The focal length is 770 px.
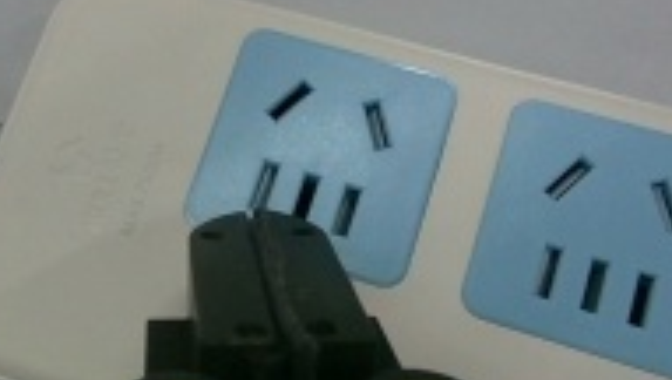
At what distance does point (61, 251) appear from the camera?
111mm

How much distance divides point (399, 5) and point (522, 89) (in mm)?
45

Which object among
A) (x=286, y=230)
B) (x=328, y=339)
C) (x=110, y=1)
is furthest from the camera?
(x=110, y=1)

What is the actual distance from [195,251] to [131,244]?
26mm

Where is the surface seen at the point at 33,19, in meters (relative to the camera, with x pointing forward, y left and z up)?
(0.154, 0.063, 0.036)

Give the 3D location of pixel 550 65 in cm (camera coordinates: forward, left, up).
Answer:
(15.7, -4.0, 2.4)

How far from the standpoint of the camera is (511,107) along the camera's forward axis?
0.121 m

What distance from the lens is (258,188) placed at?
11.6 centimetres

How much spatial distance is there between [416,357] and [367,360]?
34 millimetres

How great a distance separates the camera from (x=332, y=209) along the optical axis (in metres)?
0.115

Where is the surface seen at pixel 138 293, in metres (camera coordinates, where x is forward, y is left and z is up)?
(0.110, 0.029, -0.015)

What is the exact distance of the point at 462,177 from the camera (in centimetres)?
11.8

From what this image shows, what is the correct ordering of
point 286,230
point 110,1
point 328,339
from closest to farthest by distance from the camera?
point 328,339, point 286,230, point 110,1

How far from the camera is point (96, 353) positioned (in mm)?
107

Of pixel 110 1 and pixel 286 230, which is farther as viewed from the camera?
pixel 110 1

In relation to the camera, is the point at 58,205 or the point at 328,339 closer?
the point at 328,339

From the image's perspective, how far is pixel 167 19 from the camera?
0.123 metres

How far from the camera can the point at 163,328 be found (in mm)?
91

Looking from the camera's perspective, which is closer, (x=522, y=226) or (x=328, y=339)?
(x=328, y=339)

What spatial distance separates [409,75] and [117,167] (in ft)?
0.154

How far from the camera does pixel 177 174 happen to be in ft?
0.379

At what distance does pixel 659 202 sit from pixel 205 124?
0.066 meters

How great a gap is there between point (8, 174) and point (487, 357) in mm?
77
